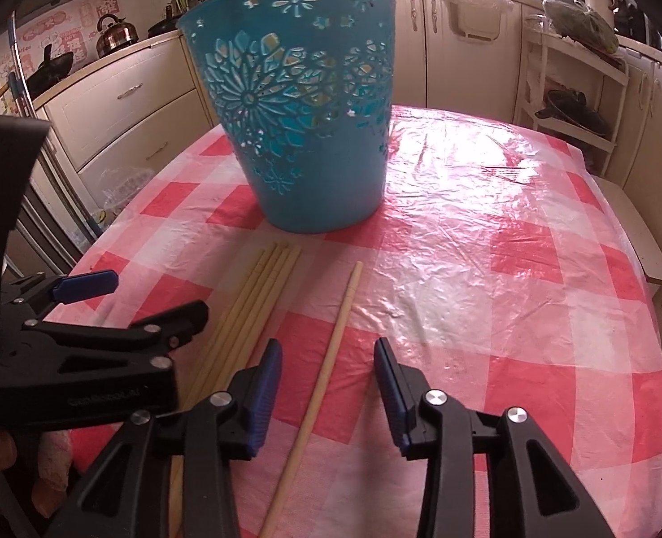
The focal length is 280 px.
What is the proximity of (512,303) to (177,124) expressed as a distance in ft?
4.72

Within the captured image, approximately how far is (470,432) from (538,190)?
227 millimetres

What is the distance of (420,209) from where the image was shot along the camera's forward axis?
18.8 cm

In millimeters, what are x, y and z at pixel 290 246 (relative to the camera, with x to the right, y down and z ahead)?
(-26, -15, 180)

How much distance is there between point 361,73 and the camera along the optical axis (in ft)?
0.35

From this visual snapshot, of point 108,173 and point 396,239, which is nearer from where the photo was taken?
point 396,239

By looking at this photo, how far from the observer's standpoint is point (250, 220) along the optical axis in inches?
8.06

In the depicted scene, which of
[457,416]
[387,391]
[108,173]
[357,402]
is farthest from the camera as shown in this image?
[108,173]

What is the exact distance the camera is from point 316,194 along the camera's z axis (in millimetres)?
159

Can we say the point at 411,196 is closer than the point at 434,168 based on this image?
Yes

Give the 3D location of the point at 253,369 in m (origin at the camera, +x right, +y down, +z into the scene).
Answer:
(-0.029, 0.037, 0.096)

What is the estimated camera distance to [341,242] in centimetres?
17.7

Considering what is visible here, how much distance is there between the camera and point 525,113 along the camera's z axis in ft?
2.22

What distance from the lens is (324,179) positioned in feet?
0.49

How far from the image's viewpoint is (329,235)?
182 mm

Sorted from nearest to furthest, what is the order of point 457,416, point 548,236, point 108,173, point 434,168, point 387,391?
point 457,416 < point 387,391 < point 548,236 < point 434,168 < point 108,173

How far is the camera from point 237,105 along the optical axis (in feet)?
0.38

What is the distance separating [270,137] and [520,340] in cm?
16.5

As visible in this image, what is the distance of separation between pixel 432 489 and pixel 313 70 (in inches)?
5.91

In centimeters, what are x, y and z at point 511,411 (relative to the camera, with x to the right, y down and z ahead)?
(5.7, 4.4, 6.4)

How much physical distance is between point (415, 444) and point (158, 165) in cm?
135.8

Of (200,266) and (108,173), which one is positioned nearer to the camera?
(200,266)

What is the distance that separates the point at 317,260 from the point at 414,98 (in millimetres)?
1045
